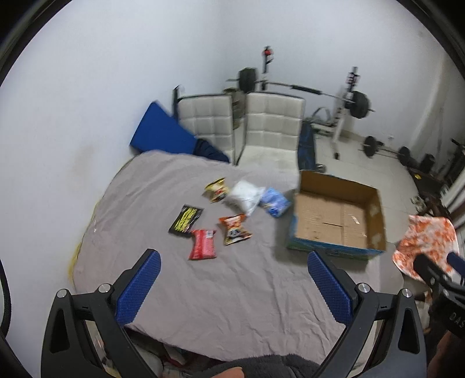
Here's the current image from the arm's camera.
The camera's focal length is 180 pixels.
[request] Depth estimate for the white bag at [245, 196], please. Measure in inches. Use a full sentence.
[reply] The range from the camera to the white bag at [245, 196] is 22.5 in.
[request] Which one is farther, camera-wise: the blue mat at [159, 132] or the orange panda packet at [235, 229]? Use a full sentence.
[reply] Between the blue mat at [159, 132] and the orange panda packet at [235, 229], the one lying at greater depth is the blue mat.
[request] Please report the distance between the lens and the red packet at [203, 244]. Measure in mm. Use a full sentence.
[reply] The distance from the camera to the red packet at [203, 244] is 498 mm.
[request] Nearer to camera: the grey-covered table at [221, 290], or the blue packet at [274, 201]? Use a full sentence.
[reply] Looking at the grey-covered table at [221, 290] and the blue packet at [274, 201], the camera sits closer to the grey-covered table.
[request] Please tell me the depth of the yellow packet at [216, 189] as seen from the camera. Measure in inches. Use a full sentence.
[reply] The distance from the camera to the yellow packet at [216, 189] is 23.9 in.
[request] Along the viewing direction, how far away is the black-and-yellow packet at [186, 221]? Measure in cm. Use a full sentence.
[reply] The range from the camera to the black-and-yellow packet at [186, 221] is 55.9 cm.
